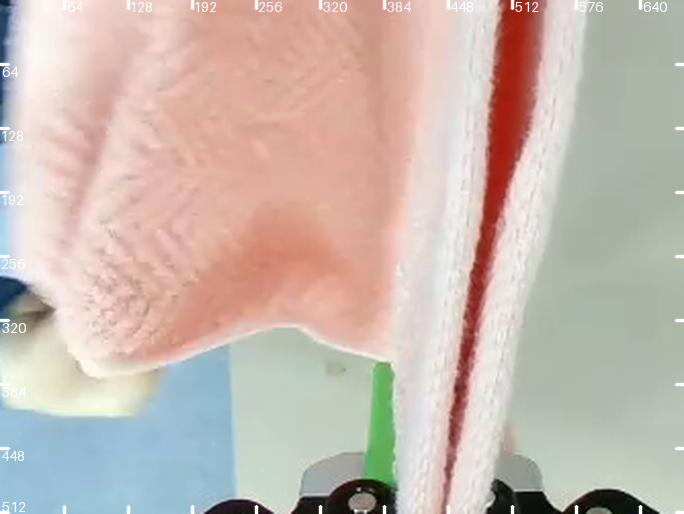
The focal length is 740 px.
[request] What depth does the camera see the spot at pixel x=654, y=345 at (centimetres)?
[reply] 54 centimetres.
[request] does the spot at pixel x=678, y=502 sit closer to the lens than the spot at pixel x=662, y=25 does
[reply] No.
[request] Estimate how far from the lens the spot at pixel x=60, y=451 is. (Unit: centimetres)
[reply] 209 centimetres.
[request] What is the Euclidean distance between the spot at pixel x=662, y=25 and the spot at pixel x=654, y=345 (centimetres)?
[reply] 24 centimetres.
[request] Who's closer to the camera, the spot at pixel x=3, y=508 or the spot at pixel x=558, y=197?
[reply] The spot at pixel x=558, y=197.
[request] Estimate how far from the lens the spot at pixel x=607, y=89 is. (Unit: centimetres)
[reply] 50 centimetres.
